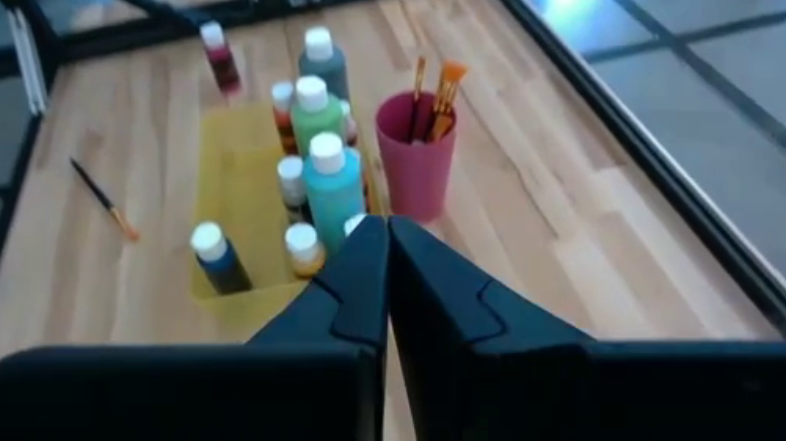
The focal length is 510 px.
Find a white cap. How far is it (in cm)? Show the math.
Pixel: (327, 143)
Edges: (327, 132), (327, 173)
Span in pixels = 173 − 132 = 41 px
Actual span ≈ 3.3 cm
Distance = focal length × actual span ÷ span in pixels = 510 × 3.3 ÷ 41 = 41.0 cm
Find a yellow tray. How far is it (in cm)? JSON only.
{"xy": [240, 203], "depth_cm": 59.4}
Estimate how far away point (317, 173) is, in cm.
42.6
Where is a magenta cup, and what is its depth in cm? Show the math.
Pixel: (418, 164)
Edges: (382, 156), (451, 156)
Span in pixels = 451 − 382 = 69 px
Actual span ≈ 6.5 cm
Distance = focal length × actual span ÷ span in pixels = 510 × 6.5 ÷ 69 = 48.0 cm
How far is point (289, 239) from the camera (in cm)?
43.2
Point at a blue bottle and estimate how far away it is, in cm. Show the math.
Pixel: (334, 182)
Edges: (308, 198), (361, 187)
Span in pixels = √((361 − 308)² + (198 − 187)²) = 54 px
Actual span ≈ 4.6 cm
Distance = focal length × actual span ÷ span in pixels = 510 × 4.6 ÷ 54 = 43.4 cm
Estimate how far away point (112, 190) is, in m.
0.631
